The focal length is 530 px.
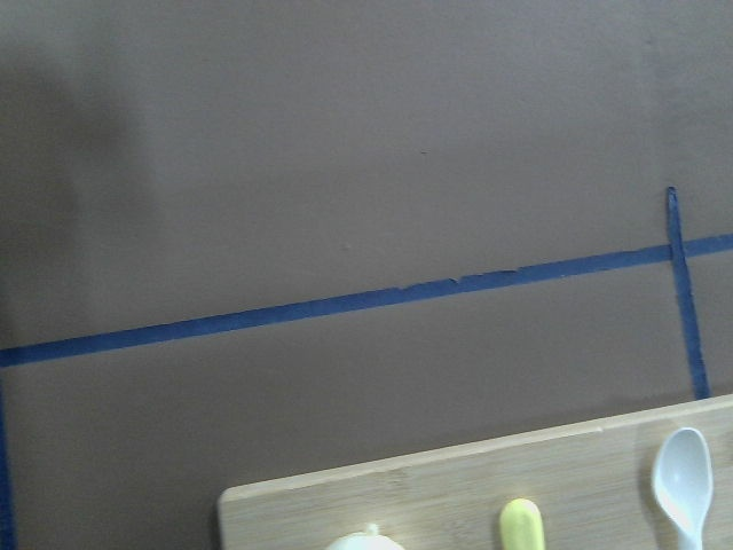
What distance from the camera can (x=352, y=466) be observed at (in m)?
0.300

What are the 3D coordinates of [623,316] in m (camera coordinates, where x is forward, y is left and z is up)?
(0.317, -0.153, -0.023)

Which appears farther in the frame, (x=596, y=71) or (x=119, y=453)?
(x=596, y=71)

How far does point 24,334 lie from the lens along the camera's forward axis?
302 millimetres

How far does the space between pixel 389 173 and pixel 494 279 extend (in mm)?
88

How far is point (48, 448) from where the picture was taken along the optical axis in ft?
0.978

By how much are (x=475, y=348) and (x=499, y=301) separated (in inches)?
1.23

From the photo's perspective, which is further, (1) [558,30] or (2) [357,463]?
(1) [558,30]

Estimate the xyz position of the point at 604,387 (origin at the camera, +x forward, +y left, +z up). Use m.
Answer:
(0.314, -0.140, -0.065)

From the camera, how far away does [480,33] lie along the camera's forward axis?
1.061 ft

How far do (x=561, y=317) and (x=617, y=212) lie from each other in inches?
2.86

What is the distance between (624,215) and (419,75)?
150 millimetres

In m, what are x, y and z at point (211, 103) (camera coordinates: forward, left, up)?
(0.314, 0.092, 0.103)

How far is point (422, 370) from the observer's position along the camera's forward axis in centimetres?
30.9

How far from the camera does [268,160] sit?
0.314 meters

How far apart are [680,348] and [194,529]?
0.302 metres

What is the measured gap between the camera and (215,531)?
0.299 m

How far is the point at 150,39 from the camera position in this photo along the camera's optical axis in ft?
1.033

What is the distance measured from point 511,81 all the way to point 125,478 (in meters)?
0.322

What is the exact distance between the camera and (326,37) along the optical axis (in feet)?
1.048

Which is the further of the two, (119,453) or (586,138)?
(586,138)
